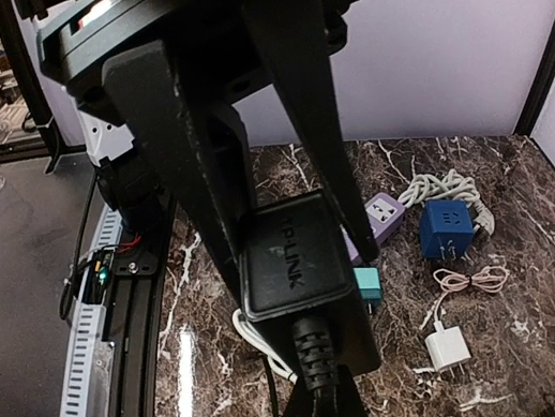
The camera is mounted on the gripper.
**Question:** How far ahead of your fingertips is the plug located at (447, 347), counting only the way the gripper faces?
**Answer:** 20.4 cm in the pointing direction.

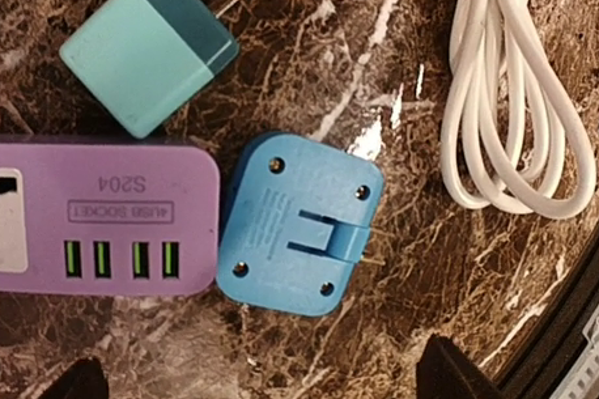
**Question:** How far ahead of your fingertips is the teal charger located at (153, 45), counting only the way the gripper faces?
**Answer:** 7.1 cm in the pointing direction.

